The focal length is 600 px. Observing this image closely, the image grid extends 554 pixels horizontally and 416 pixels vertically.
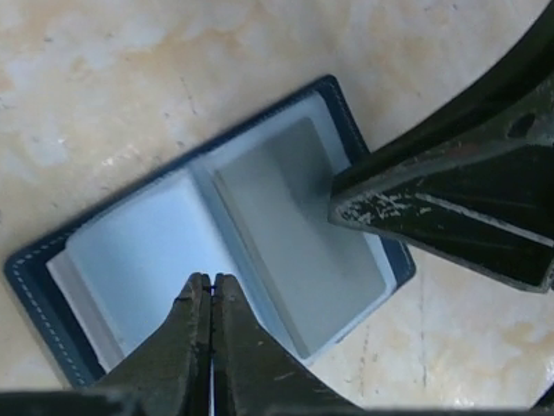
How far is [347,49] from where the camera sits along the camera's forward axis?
0.27 m

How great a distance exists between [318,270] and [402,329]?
0.07m

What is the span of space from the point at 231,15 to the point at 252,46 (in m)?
0.01

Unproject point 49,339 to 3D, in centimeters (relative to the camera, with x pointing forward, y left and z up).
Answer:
(19.1, 7.6, -4.4)

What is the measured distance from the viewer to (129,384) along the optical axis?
0.255ft

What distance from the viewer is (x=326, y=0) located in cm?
26.8

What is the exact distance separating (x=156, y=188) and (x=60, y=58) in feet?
0.18

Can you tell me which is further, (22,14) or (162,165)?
(162,165)

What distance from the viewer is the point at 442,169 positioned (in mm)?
203

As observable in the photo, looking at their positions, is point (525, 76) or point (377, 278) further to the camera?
point (377, 278)

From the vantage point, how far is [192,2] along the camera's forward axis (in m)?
0.23

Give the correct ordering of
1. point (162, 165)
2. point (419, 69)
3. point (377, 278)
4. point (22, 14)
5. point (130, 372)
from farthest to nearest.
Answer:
1. point (419, 69)
2. point (377, 278)
3. point (162, 165)
4. point (22, 14)
5. point (130, 372)

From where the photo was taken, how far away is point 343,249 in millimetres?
256

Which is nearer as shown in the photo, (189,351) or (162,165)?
(189,351)

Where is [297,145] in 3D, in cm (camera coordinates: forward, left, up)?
(24.5, -0.8, 2.5)

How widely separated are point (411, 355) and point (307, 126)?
0.12 meters

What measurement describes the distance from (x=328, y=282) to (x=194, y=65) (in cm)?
10.3

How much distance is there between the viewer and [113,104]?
0.21 m

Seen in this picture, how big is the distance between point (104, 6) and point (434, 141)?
0.13m

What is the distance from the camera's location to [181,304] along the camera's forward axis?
0.12m

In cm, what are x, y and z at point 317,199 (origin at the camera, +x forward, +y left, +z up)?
(24.9, -1.6, 0.3)

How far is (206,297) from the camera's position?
12.5 cm

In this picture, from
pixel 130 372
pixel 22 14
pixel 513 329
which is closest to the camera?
pixel 130 372
